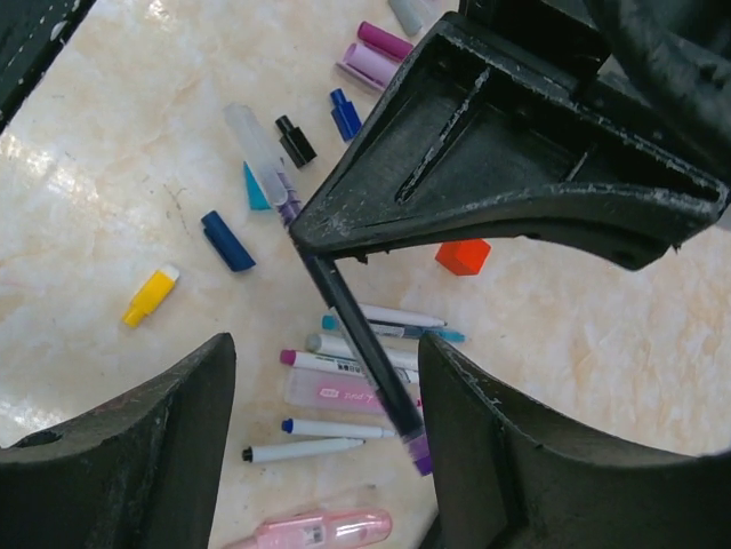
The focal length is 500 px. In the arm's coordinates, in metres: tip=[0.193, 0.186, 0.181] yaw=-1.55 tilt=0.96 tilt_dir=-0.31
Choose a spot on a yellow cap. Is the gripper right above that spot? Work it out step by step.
Yellow cap: at (159, 285)
Where the gripper would land: (211, 314)
Offset right in the picture ≈ -0.032 m
Offset up in the picture ≈ 0.018 m
Picture right, in the arm's axes = (cos(yaw), sin(yaw)) = (cos(-1.55), sin(-1.55)) = (0.021, -1.000)
Picture up, in the arm's axes = (-sin(yaw), cos(yaw)) = (1.000, 0.021)
Move = offset right × picture right + offset up × picture up = -0.032 × (0.021, -1.000) + 0.018 × (1.000, 0.021) = (0.017, 0.032) m
New position = tip + move = (0.193, 0.186) + (0.017, 0.032) = (0.210, 0.218) m
Length of the move = √(0.017² + 0.032²) = 0.036 m
Lined up (within 0.02 m)? 0.036 ≥ 0.02, so no
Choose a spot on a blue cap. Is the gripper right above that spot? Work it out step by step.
Blue cap: at (233, 252)
Where the gripper would land: (211, 314)
Offset right in the picture ≈ 0.011 m
Offset up in the picture ≈ 0.038 m
Picture right, in the arm's axes = (cos(yaw), sin(yaw)) = (cos(-1.55), sin(-1.55)) = (0.021, -1.000)
Picture up, in the arm's axes = (-sin(yaw), cos(yaw)) = (1.000, 0.021)
Move = offset right × picture right + offset up × picture up = 0.011 × (0.021, -1.000) + 0.038 × (1.000, 0.021) = (0.038, -0.010) m
New position = tip + move = (0.193, 0.186) + (0.038, -0.010) = (0.231, 0.176) m
Length of the move = √(0.038² + (-0.010)²) = 0.039 m
Lined up (within 0.02 m)? 0.039 ≥ 0.02, so no
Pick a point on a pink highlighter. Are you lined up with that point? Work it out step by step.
Pink highlighter: at (370, 520)
Where the gripper would land: (211, 314)
Offset right in the picture ≈ 0.095 m
Offset up in the picture ≈ -0.131 m
Picture right, in the arm's axes = (cos(yaw), sin(yaw)) = (cos(-1.55), sin(-1.55)) = (0.021, -1.000)
Picture up, in the arm's axes = (-sin(yaw), cos(yaw)) = (1.000, 0.021)
Move = offset right × picture right + offset up × picture up = 0.095 × (0.021, -1.000) + (-0.131) × (1.000, 0.021) = (-0.129, -0.098) m
New position = tip + move = (0.193, 0.186) + (-0.129, -0.098) = (0.064, 0.088) m
Length of the move = √((-0.129)² + (-0.098)²) = 0.162 m
Lined up (within 0.02 m)? 0.162 ≥ 0.02, so no
